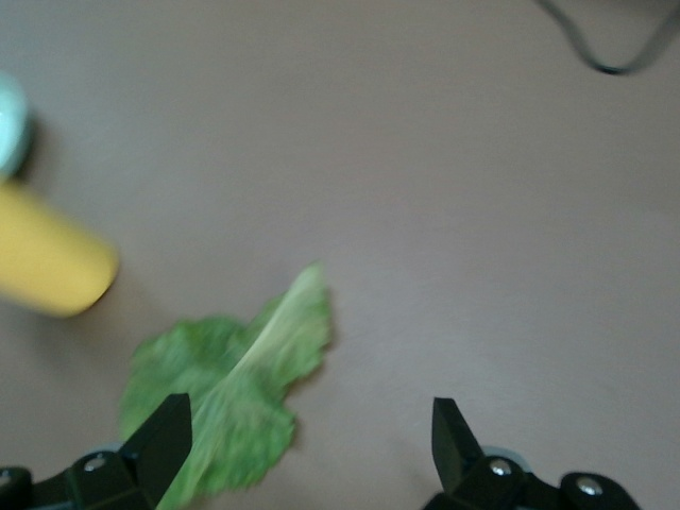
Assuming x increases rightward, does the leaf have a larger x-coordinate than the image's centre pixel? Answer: no
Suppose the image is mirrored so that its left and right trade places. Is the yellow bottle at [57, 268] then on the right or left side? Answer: right
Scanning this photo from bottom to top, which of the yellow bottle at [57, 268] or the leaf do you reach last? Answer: the yellow bottle
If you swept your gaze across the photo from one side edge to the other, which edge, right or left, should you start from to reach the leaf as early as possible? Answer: left
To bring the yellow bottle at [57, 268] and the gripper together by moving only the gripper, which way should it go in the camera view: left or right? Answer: left
